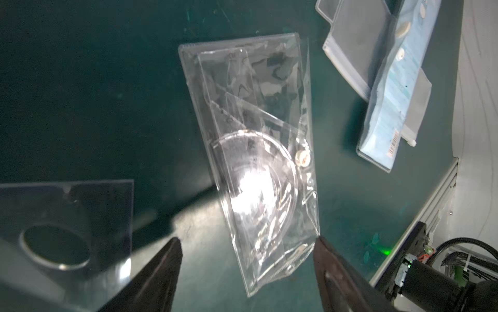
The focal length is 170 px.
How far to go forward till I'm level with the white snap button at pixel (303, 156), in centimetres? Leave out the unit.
6.8
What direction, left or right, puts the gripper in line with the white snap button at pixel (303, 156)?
right
